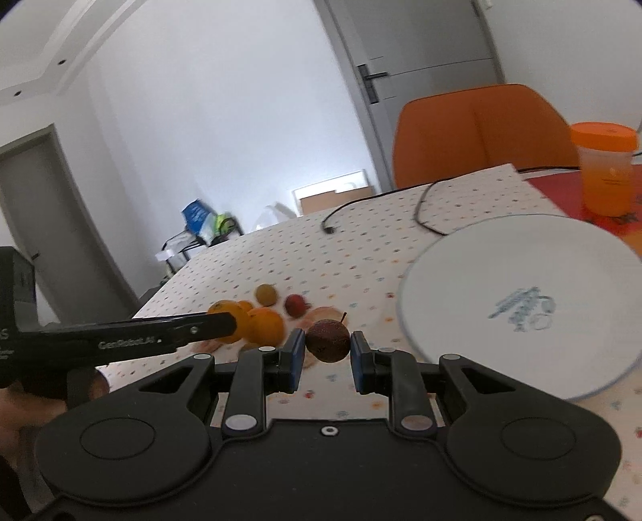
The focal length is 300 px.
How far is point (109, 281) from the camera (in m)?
2.16
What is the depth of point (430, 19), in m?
1.10
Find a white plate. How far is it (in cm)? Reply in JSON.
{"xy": [576, 337], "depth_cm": 15.0}
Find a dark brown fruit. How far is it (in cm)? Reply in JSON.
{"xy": [328, 337], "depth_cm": 12.3}
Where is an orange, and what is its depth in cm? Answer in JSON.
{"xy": [266, 322], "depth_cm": 26.2}
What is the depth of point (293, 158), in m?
1.68
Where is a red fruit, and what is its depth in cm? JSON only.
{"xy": [295, 304], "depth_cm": 29.4}
